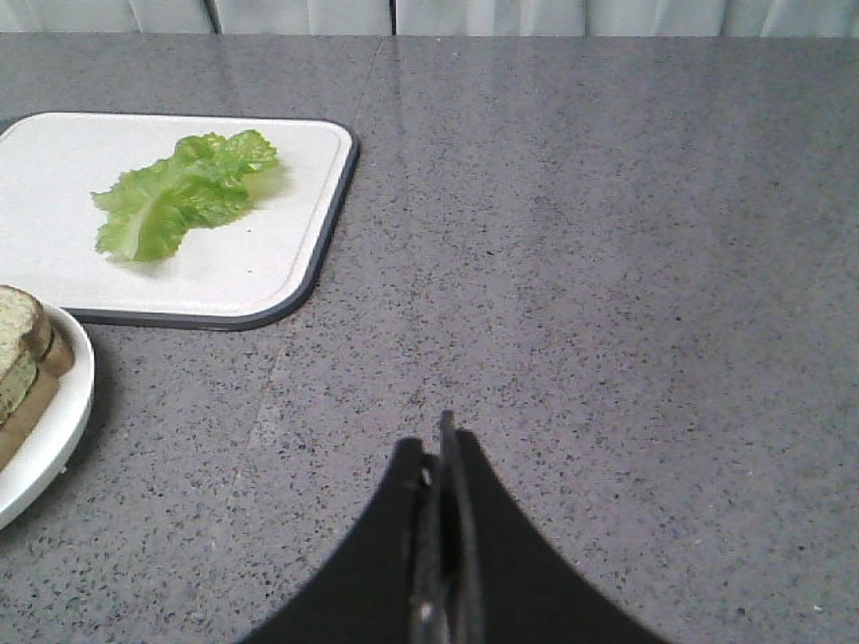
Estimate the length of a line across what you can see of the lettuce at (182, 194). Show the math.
True size ≈ 14.2 cm
Endpoints: (95, 243), (270, 145)
Apparent size = √((270 − 95)² + (243 − 145)²) = 201 px
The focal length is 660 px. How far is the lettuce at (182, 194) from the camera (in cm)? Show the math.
Distance from the camera = focal length × true size / apparent size = 660 × 14.2 / 201 = 46.6 cm
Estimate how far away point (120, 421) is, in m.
0.356
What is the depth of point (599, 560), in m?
0.295
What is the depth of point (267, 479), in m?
0.329
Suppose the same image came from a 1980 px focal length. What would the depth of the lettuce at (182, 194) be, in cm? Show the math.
Distance from the camera = focal length × true size / apparent size = 1980 × 14.2 / 201 = 139.9 cm
